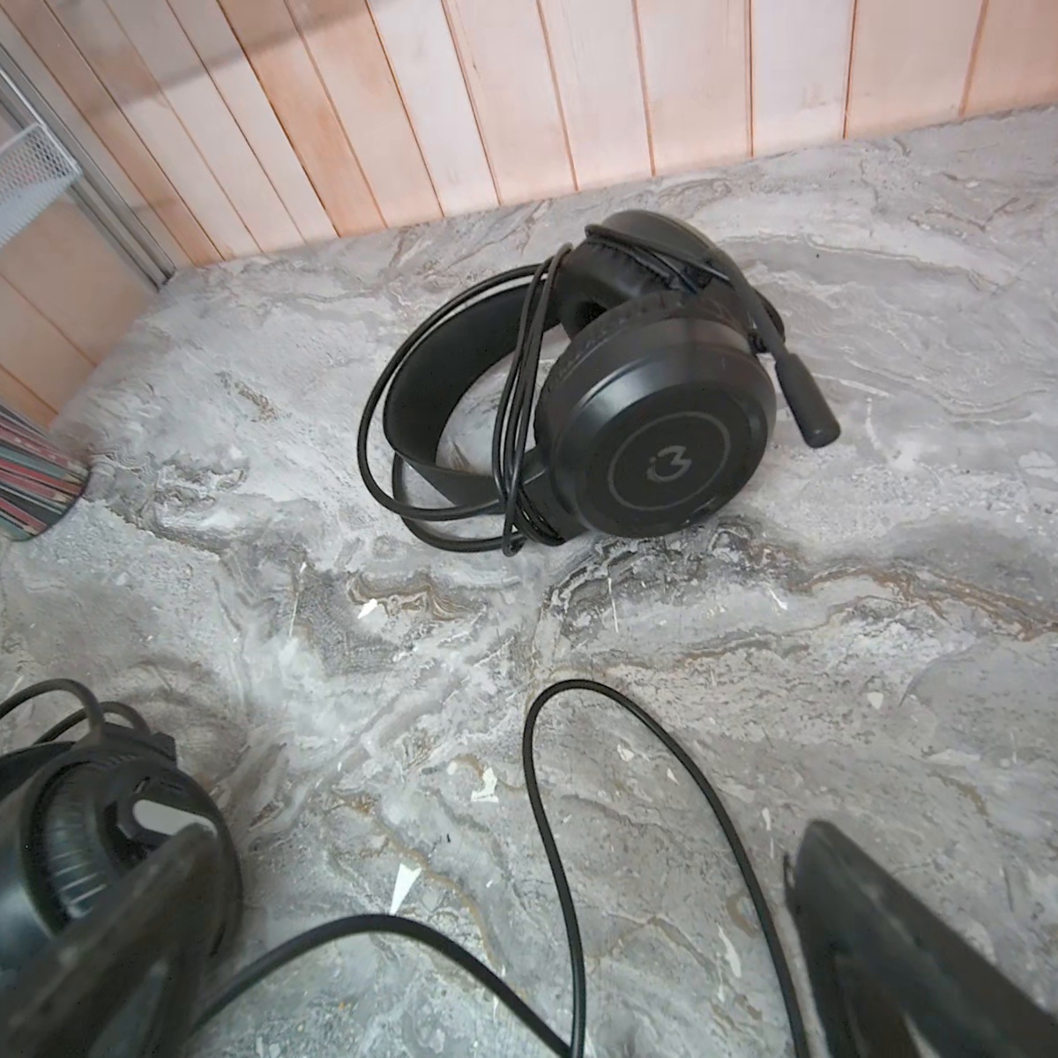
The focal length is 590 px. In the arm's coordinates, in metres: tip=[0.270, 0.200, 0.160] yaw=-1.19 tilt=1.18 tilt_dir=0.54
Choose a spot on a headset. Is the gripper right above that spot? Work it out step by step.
Headset: pixel (651, 424)
Where the gripper would land: (649, 946)
Error right in the picture ~ 0.039 m
Error up in the picture ~ 0.149 m
Picture right, in the arm's axes = (cos(yaw), sin(yaw)) = (cos(-1.19), sin(-1.19)) = (0.372, -0.928)
Picture up, in the arm's axes = (-sin(yaw), cos(yaw)) = (0.928, 0.372)
Move = error right * picture right + error up * picture up = 0.039 * (0.372, -0.928) + 0.149 * (0.928, 0.372) = (0.153, 0.019) m
Target = tip + move = (0.270, 0.200) + (0.153, 0.019) = (0.423, 0.219) m
Length of the move = sqrt(0.153**2 + 0.019**2) = 0.154 m
Lined up (within 0.02 m)? 0.154 >= 0.02, so no
